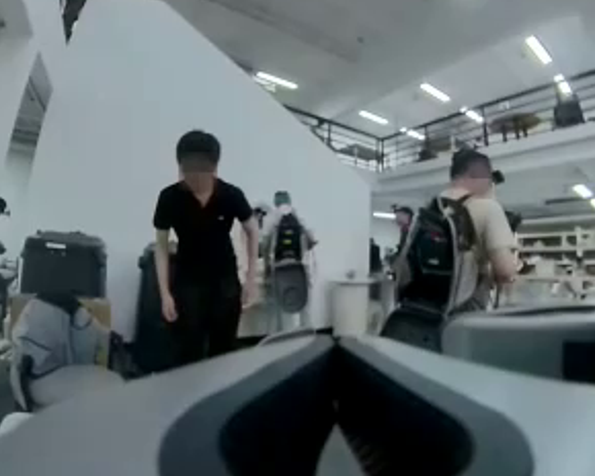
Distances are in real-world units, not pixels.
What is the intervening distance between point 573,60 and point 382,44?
4668 mm

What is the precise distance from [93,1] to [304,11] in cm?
442.7

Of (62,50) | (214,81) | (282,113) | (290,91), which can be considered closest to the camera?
(62,50)

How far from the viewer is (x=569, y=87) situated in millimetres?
3679

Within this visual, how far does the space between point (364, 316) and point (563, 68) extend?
24.741 ft

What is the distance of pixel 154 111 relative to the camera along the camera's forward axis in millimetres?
2770

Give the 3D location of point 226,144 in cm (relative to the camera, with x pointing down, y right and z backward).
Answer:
(-99.1, -77.8, -320.0)

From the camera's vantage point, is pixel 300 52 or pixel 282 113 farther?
pixel 300 52

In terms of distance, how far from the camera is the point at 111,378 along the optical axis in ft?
4.328

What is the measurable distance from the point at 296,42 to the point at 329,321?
6137 millimetres

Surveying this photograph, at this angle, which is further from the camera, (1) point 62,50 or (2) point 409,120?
(2) point 409,120

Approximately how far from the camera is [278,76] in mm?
7825

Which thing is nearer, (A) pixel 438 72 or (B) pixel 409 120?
(A) pixel 438 72

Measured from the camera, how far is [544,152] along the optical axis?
3590mm

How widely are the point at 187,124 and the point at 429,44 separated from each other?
5.709 metres

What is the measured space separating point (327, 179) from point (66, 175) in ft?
9.533

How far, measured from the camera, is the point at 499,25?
447.5 cm

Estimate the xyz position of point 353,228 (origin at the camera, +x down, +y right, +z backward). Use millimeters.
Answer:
(-120, 772, -4187)

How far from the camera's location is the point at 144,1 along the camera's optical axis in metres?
2.603

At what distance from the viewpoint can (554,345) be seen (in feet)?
0.403

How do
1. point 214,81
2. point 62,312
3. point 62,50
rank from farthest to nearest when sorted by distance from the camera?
point 214,81
point 62,50
point 62,312

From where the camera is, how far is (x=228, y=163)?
321.0 cm

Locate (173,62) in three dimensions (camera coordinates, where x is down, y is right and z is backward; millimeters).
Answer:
(-1794, -1354, -2827)
